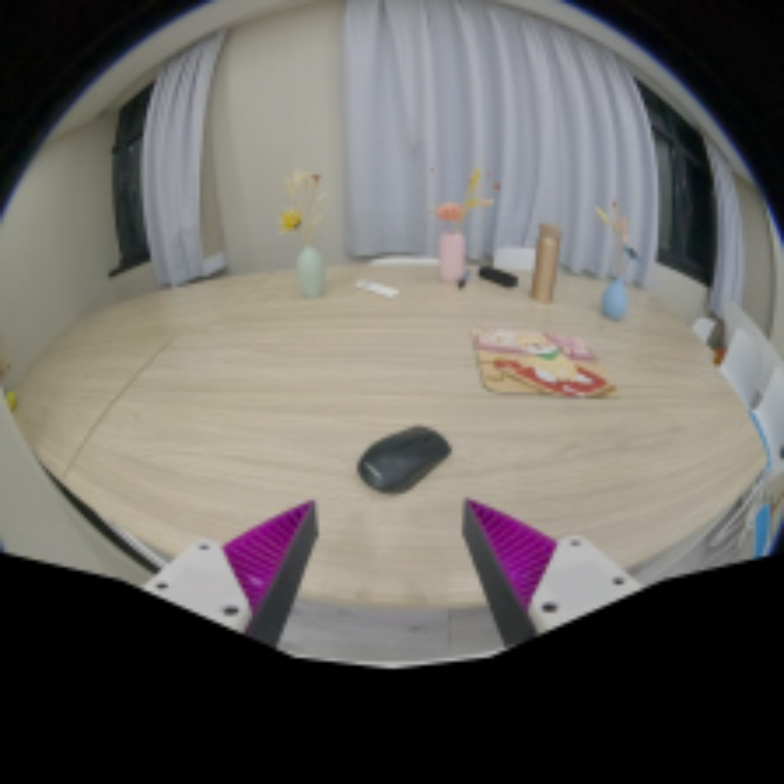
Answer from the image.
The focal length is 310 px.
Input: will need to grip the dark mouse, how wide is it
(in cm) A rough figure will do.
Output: 6 cm
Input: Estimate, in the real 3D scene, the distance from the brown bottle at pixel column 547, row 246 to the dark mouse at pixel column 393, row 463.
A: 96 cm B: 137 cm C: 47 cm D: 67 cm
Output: D
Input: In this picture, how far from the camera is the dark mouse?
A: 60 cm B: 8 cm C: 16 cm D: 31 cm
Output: D
